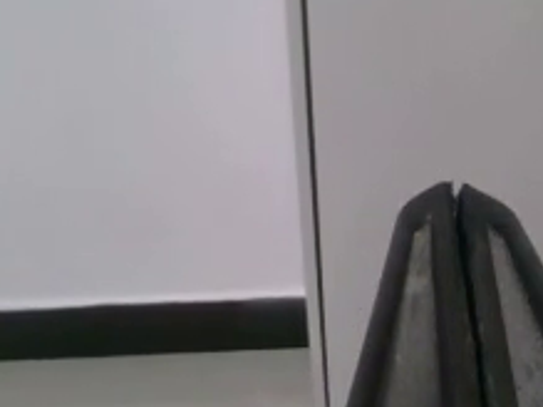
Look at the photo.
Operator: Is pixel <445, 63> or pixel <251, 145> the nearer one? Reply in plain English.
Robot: Looking at pixel <445, 63> and pixel <251, 145>, what sits nearer the lens is pixel <445, 63>.
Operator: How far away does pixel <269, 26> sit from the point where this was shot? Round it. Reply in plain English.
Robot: Relative to the camera, pixel <269, 26> sits at a depth of 0.68 m.
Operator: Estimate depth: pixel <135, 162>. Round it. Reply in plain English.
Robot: Pixel <135, 162> sits 0.75 m from the camera.
